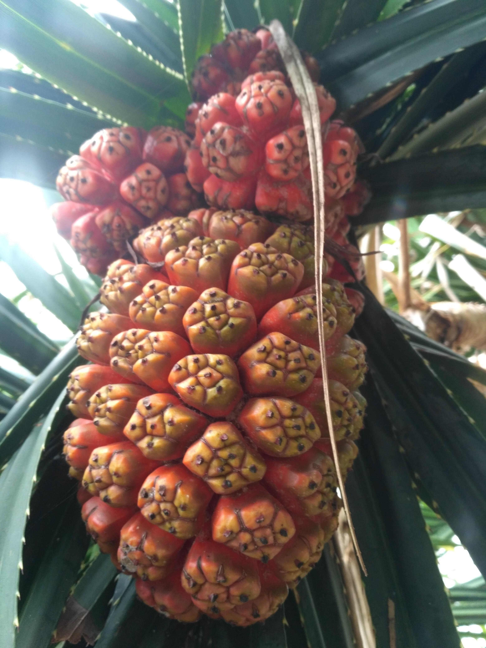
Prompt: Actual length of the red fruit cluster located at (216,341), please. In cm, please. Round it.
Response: ~32 cm

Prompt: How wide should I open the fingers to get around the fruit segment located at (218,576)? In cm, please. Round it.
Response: ~4 cm

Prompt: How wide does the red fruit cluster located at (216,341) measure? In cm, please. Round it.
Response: ~15 cm

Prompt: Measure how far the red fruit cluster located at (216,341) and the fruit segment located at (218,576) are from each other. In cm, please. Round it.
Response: ~12 cm

